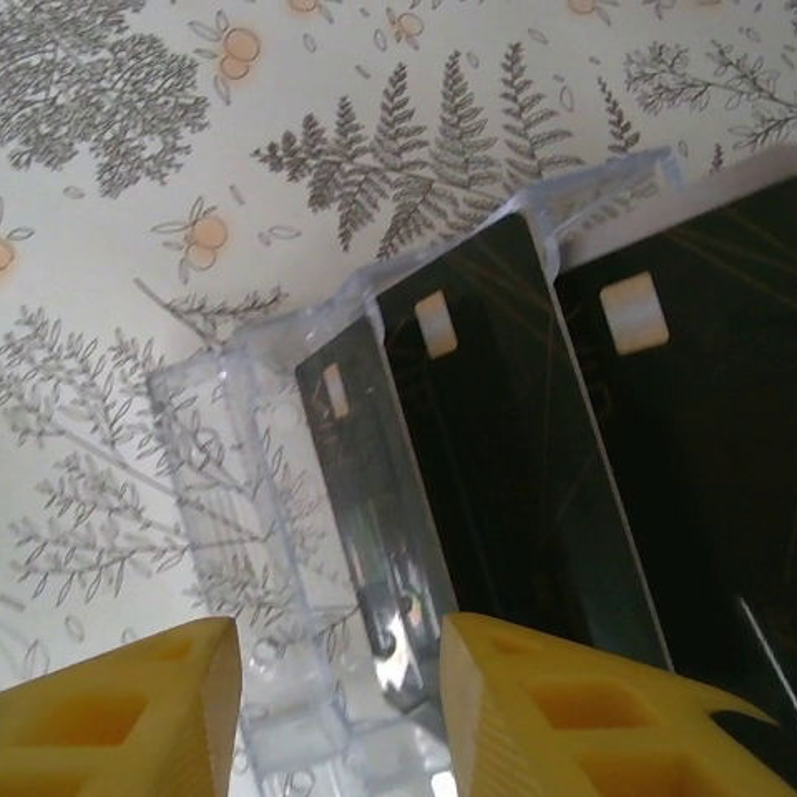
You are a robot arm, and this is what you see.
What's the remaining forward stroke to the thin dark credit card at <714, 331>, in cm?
Approx. 1.8 centimetres.

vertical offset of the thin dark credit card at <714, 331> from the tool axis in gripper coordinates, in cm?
4.1 centimetres up.

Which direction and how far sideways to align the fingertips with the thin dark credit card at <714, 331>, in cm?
5.4 centimetres to the right.

